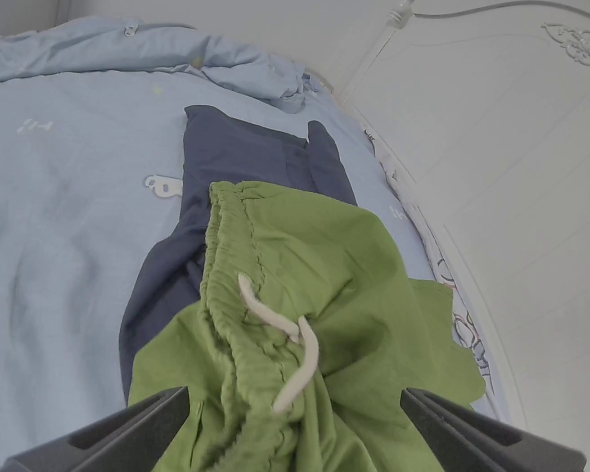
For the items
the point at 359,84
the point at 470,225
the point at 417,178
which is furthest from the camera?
the point at 359,84

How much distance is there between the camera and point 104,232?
0.161 metres

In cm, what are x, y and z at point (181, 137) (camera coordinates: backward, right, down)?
(-28.9, -15.0, -13.6)

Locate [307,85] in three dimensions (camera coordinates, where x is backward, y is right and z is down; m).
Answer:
(-0.751, 0.044, -0.521)

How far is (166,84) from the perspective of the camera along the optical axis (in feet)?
1.265

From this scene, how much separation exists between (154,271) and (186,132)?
211mm

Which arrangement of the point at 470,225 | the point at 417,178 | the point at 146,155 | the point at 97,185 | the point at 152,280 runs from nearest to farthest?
the point at 152,280, the point at 97,185, the point at 146,155, the point at 470,225, the point at 417,178

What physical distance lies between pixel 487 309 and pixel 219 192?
1.512ft

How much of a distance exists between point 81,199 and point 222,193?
0.135 meters

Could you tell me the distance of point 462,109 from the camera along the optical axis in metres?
0.439

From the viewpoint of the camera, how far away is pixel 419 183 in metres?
0.534

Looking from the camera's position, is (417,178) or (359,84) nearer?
(417,178)

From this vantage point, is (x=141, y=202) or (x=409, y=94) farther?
(x=409, y=94)

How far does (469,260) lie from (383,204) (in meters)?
0.202

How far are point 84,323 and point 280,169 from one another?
0.891 ft

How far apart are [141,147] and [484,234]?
556 mm

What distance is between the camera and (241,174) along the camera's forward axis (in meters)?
0.260

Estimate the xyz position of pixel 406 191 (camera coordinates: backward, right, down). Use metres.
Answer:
(-0.529, 0.262, -0.112)

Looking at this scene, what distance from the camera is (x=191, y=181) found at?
22.7cm

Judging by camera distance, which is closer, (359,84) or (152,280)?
(152,280)

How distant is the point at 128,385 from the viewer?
0.104 meters

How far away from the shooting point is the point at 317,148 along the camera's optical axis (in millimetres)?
368

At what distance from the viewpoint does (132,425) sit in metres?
0.045
